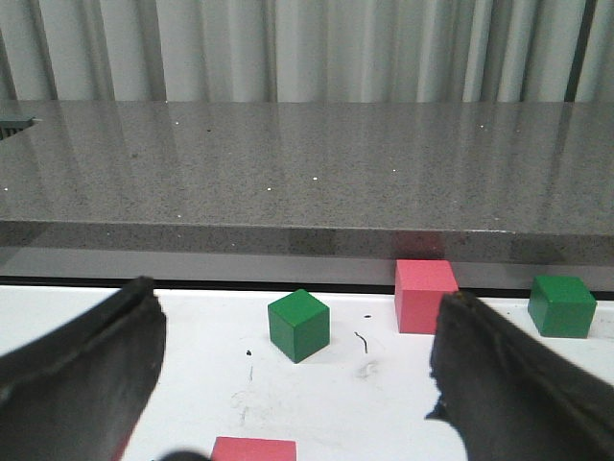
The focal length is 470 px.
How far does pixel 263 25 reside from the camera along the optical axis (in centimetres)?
111.7

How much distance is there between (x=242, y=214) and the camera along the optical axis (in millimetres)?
594

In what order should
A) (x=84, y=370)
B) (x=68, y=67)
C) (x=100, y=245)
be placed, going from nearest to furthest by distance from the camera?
(x=84, y=370), (x=100, y=245), (x=68, y=67)

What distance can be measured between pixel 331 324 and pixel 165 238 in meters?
0.23

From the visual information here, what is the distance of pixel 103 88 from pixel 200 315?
87.0 cm

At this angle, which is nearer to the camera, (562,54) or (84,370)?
(84,370)

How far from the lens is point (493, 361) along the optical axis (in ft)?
0.28

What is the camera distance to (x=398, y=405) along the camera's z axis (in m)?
0.44

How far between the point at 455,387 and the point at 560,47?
45.72 inches

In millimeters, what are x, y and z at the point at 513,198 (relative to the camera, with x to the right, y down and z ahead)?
(271, -14, 624)

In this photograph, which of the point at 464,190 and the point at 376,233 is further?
the point at 464,190

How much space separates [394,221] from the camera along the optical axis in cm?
57.0

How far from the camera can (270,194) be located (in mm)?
650

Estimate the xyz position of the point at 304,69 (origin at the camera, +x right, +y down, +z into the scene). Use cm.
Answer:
(-0.8, -33.1, 112.1)

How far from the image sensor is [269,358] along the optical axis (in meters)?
0.50

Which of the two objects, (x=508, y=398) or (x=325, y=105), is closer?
(x=508, y=398)

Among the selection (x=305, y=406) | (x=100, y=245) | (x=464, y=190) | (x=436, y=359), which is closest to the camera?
(x=436, y=359)

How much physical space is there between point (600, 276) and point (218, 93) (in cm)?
92.6

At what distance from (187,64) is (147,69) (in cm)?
11.6

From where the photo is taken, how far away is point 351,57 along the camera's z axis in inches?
43.94

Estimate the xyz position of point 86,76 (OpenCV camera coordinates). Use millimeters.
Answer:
(-551, -331, 1184)

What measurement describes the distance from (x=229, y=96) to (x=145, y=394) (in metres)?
1.13

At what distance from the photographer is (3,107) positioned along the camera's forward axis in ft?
3.73
